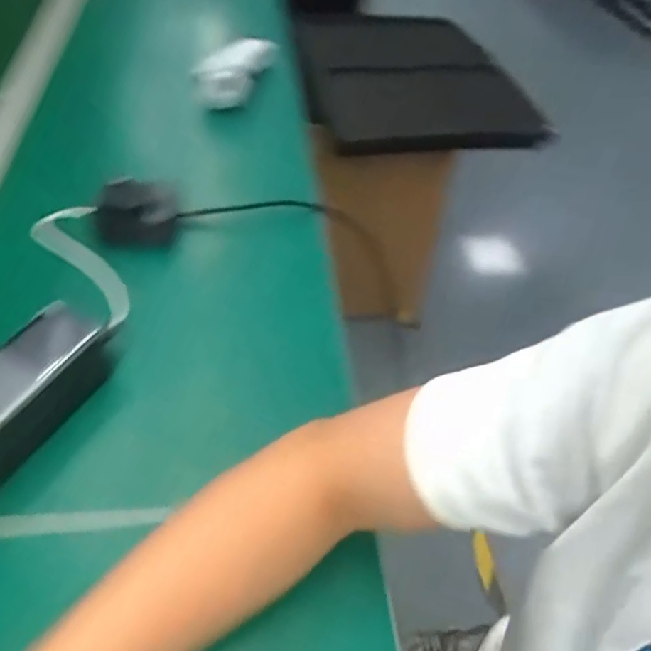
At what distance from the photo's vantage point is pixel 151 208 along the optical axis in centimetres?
55.8

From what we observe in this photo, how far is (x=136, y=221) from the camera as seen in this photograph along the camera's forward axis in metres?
0.555

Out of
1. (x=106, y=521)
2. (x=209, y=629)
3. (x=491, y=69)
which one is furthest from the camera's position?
(x=491, y=69)

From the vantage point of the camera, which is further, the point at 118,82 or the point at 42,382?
the point at 118,82

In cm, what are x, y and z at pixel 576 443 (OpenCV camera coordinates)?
(10.5, 4.9, 23.5)

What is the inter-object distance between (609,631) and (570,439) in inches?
3.32

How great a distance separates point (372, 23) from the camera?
157.0cm

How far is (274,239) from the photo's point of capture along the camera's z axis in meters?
0.599

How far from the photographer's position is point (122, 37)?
117.7 centimetres

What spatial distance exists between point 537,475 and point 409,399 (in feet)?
0.322

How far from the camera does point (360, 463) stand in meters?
0.326

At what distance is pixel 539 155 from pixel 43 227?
104.1cm

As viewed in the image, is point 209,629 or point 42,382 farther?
point 42,382

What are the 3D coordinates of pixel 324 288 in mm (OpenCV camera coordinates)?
(-1, -41, 613)

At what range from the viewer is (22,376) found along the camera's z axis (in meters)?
0.402

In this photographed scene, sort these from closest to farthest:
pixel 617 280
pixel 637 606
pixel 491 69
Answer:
pixel 637 606, pixel 491 69, pixel 617 280

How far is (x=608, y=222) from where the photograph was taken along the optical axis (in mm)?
1537

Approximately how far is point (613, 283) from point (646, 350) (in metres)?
1.704

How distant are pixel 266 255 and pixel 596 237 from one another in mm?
1300

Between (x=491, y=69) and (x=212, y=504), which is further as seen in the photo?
(x=491, y=69)

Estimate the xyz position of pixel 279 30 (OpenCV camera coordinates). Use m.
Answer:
(-0.109, -0.701, 1.337)

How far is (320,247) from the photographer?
618 mm

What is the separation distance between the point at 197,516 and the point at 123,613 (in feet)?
0.206
